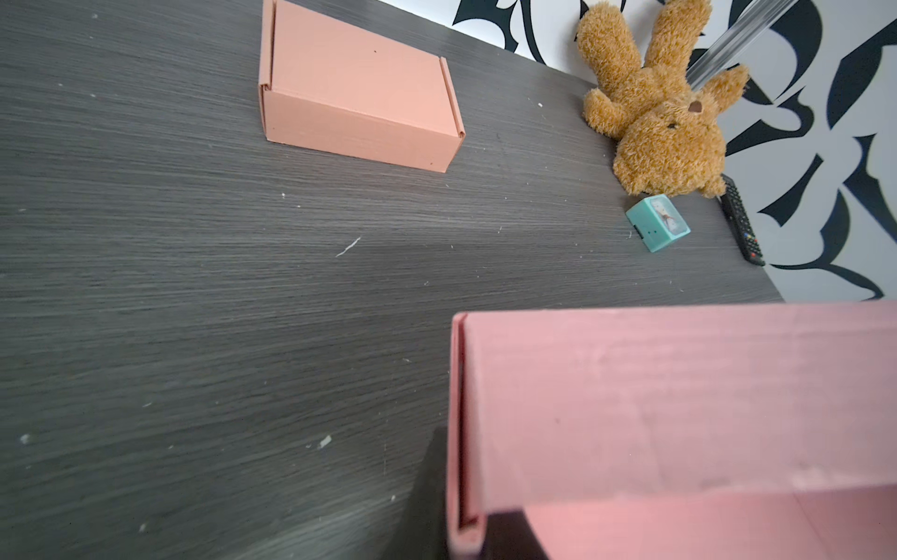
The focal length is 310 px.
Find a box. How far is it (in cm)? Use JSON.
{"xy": [356, 94], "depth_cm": 23.8}
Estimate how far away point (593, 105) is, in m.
0.464
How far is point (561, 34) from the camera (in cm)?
52.9
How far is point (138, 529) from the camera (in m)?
0.131
